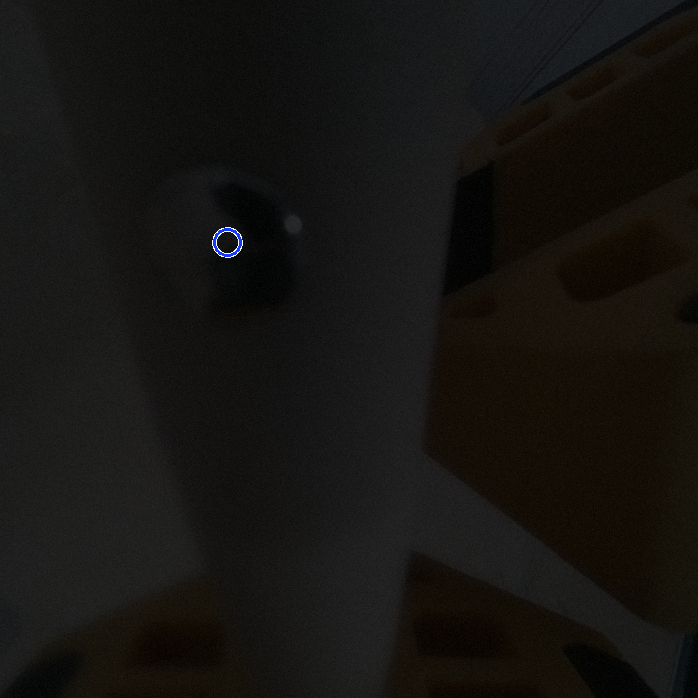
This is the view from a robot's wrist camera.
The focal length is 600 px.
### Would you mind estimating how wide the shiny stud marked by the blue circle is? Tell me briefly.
About 0.4 inches.

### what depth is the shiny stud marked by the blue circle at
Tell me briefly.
1.5 inches.

